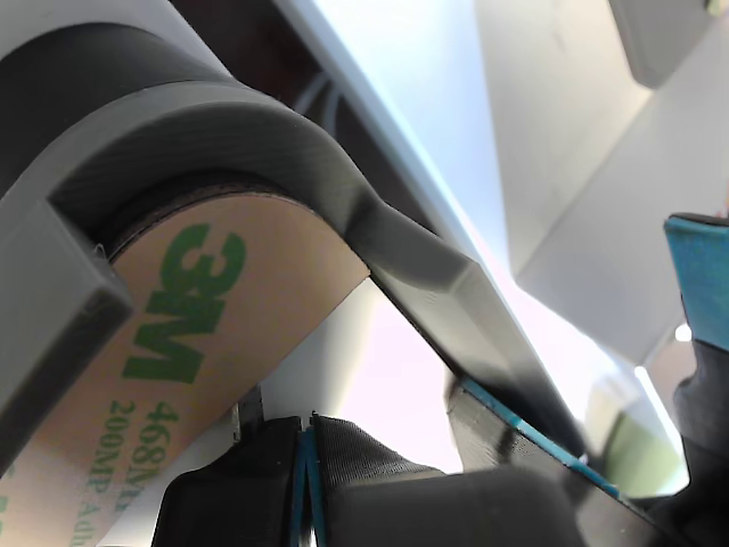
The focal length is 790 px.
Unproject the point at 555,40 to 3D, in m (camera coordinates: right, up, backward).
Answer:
(0.067, 0.094, -0.274)

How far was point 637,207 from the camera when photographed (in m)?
0.32

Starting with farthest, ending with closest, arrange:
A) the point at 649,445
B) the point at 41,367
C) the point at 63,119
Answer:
1. the point at 649,445
2. the point at 63,119
3. the point at 41,367

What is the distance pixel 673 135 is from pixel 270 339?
26.4cm

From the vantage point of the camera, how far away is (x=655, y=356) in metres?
0.30

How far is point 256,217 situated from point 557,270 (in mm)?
243

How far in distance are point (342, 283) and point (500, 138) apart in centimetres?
17.8

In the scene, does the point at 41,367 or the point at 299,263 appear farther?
the point at 299,263

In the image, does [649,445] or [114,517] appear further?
[649,445]

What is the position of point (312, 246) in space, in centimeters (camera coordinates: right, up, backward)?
(-0.9, 0.6, -11.1)

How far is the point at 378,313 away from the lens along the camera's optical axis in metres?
0.13

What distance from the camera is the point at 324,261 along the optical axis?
11.4cm

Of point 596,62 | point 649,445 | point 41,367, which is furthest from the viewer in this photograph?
point 649,445

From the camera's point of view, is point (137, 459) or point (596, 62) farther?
point (596, 62)

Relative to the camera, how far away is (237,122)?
9.8cm

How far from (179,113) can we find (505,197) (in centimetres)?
22.1

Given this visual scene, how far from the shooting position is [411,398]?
14.7 cm

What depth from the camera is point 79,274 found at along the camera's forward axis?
0.247ft

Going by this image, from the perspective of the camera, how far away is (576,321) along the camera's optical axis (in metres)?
0.31

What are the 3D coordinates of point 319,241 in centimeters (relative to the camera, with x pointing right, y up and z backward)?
(-0.8, 0.7, -11.1)

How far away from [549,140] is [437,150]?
0.197 feet

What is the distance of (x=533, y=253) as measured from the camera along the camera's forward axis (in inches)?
13.06

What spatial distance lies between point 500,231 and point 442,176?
0.05 m
